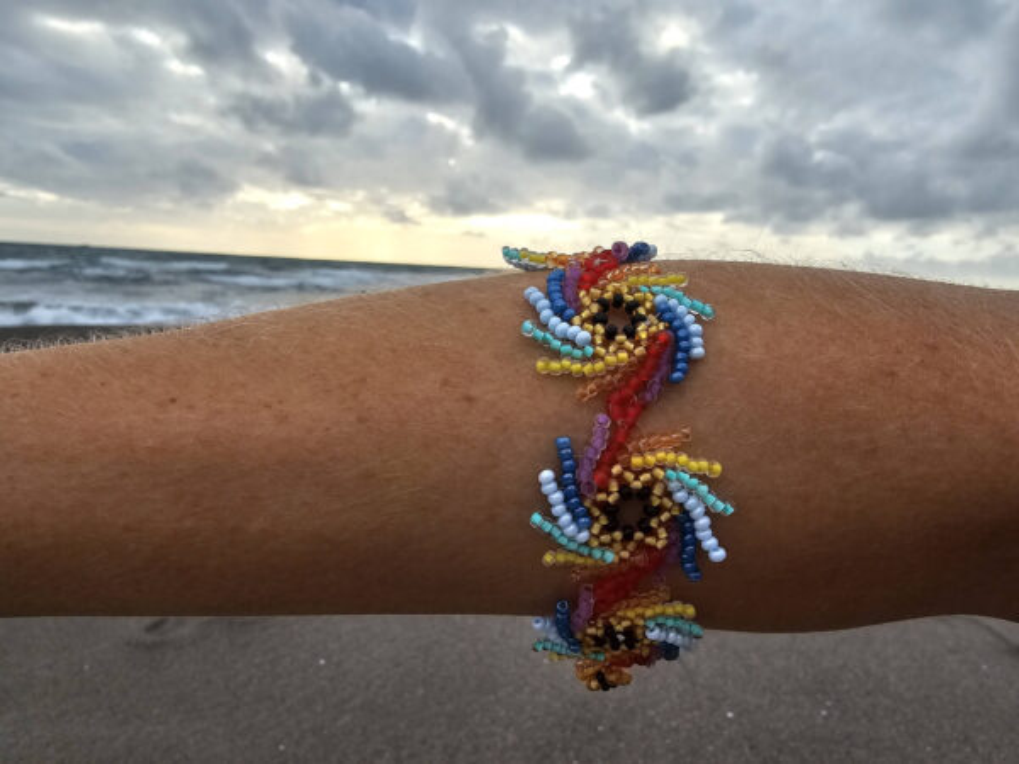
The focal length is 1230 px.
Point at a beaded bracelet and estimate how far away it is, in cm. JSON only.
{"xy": [622, 459], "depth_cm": 19.7}
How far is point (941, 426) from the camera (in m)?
0.20
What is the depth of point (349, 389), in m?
0.20
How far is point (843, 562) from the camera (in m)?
0.21
